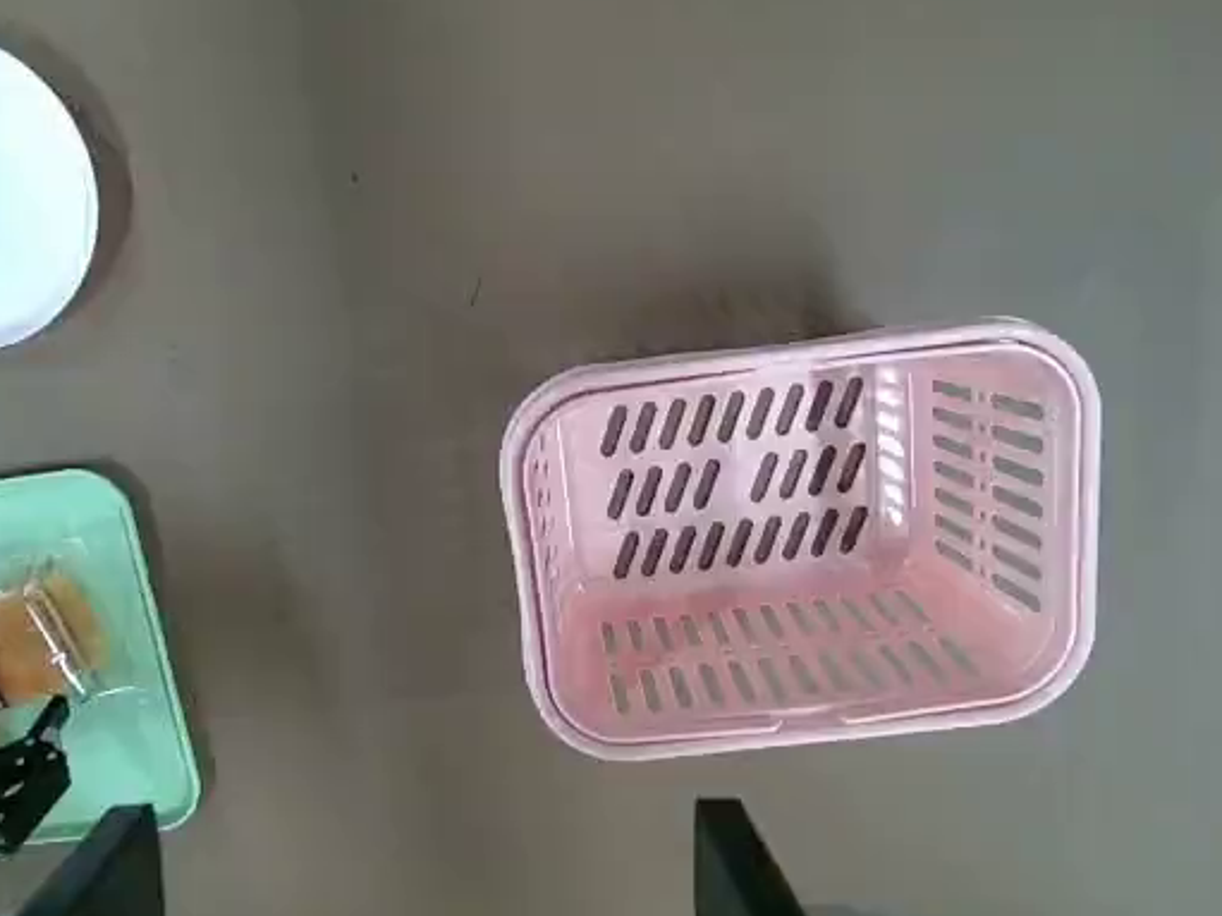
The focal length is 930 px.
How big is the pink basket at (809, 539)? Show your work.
Actual size ≈ 27.4 cm
Edges: (516, 571), (1096, 511)
Apparent size = √((1096 − 516)² + (571 − 511)²) = 583 px
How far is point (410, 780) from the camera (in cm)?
64.7
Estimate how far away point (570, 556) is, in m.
0.589
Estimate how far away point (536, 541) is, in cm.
45.1
